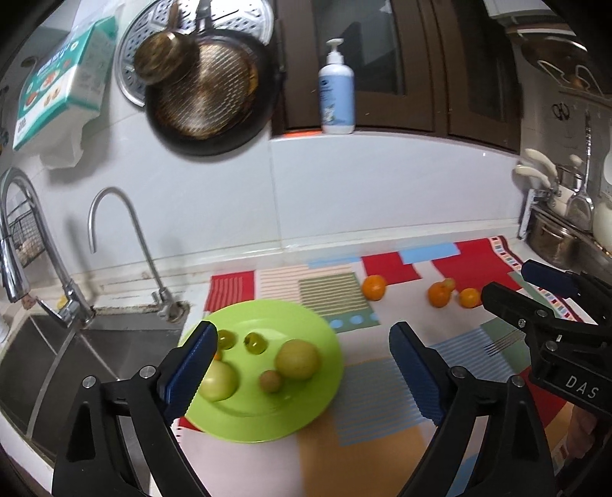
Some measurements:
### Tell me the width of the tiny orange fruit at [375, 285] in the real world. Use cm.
3.9

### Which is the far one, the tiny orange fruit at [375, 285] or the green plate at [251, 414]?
tiny orange fruit

